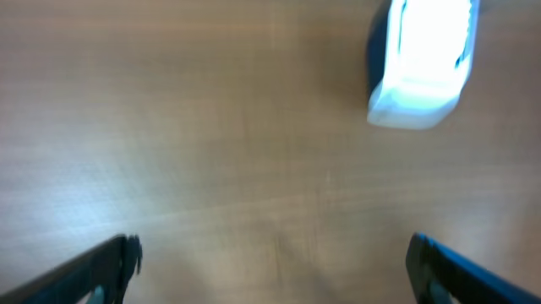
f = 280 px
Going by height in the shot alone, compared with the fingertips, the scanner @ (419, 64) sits higher.
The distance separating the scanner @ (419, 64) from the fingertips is 10.3 in.
